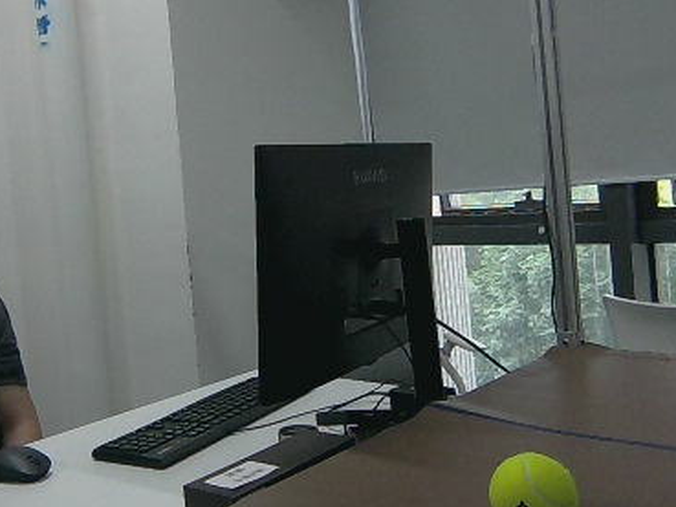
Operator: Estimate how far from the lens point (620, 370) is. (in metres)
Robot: 1.19 meters
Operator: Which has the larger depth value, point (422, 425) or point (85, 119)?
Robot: point (85, 119)
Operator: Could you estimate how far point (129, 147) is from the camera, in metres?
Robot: 2.53 meters
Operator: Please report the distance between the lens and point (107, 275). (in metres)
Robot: 2.64 meters
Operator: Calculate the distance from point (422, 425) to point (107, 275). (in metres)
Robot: 1.83 meters
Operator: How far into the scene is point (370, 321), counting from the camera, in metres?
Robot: 1.25 meters
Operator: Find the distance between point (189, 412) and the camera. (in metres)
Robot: 1.47 meters
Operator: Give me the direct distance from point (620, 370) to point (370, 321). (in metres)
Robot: 0.34 meters
